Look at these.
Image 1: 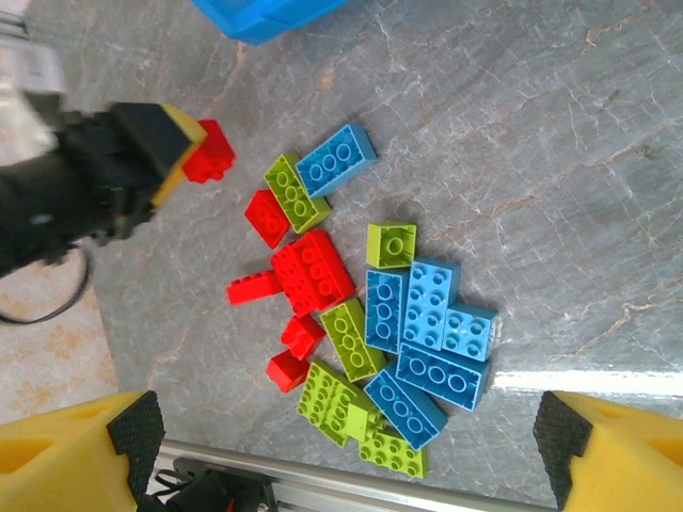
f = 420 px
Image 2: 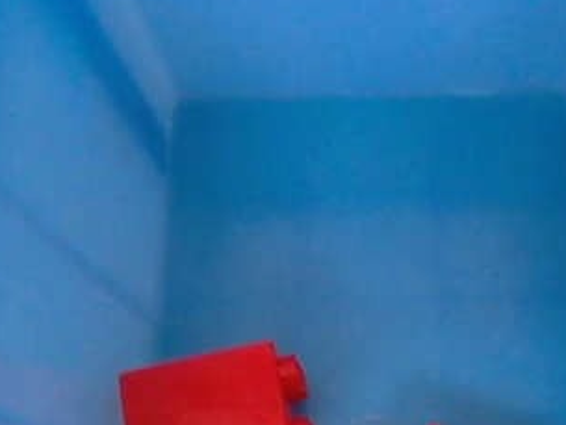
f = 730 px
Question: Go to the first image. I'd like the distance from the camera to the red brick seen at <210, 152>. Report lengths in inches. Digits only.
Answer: 13.1

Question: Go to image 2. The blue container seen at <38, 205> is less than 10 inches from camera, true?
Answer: yes

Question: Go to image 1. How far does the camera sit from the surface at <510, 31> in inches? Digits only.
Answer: 10.4

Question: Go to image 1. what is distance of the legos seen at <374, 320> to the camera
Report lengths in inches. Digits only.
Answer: 13.5

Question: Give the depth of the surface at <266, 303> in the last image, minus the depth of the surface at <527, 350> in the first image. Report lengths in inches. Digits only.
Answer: -3.0

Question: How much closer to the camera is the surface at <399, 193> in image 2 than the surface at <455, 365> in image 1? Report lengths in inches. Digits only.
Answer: 3.0

